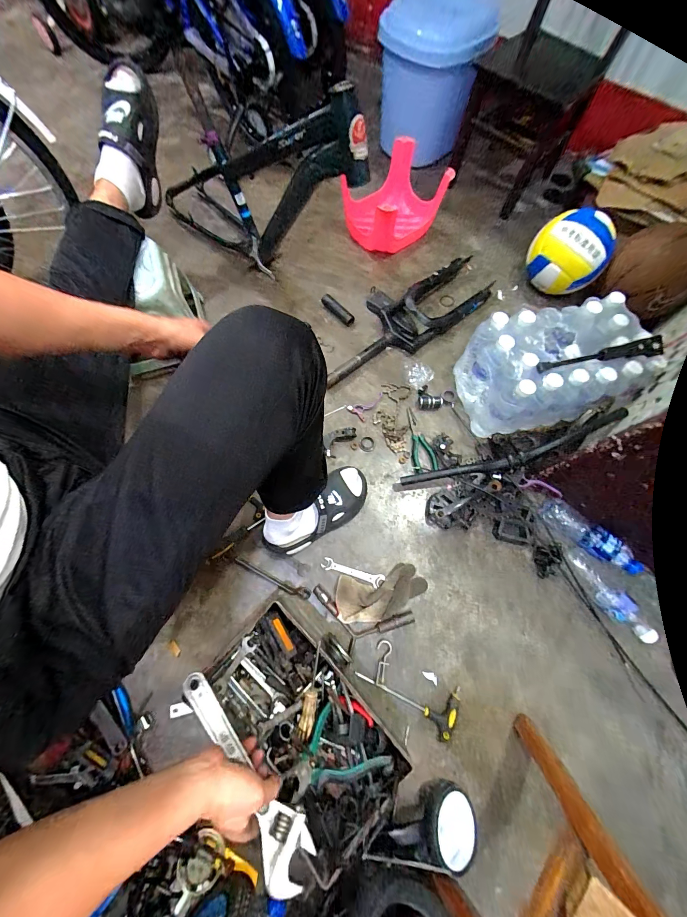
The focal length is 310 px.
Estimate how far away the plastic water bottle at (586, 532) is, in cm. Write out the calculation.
Edges: (542, 504), (643, 572)
Real span across the view: about 28.1 cm
Span in the image = sqrt((643 - 542)^2 + (572 - 504)^2) = 122 px
Depth = focal length * real span / span in the image = 310 * 28.1 / 122 = 71.4 cm
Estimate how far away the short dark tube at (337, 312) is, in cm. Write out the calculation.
Edges: (322, 296), (353, 324)
Real span across the view: about 12.5 cm
Span in the image = sqrt((353 - 322)^2 + (324 - 296)^2) = 42 px
Depth = focal length * real span / span in the image = 310 * 12.5 / 42 = 92.3 cm
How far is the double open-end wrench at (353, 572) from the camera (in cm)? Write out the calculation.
Edges: (321, 563), (383, 582)
Real span across the view: about 14.8 cm
Span in the image = sqrt((383 - 321)^2 + (582 - 563)^2) = 65 px
Depth = focal length * real span / span in the image = 310 * 14.8 / 65 = 70.6 cm
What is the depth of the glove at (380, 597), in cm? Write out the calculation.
Edges: (334, 601), (427, 586)
Real span across the view: about 20.8 cm
Span in the image = sqrt((427 - 334)^2 + (601 - 586)^2) = 94 px
Depth = focal length * real span / span in the image = 310 * 20.8 / 94 = 68.6 cm
